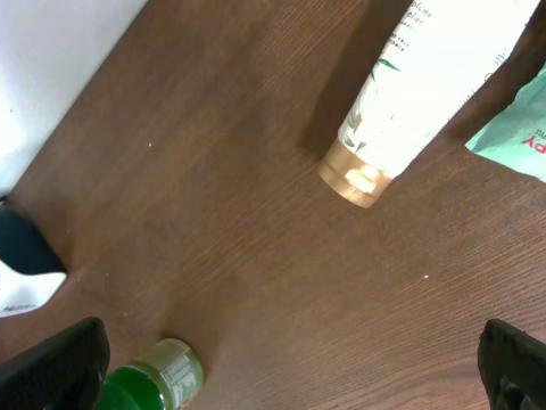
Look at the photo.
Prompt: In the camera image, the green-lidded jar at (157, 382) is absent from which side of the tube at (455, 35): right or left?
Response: Right

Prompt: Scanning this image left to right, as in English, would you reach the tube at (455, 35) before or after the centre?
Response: After

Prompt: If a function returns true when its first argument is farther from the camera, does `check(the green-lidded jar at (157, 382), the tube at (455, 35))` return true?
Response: Yes

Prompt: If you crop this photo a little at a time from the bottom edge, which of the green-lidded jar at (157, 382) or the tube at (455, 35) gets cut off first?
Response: The green-lidded jar

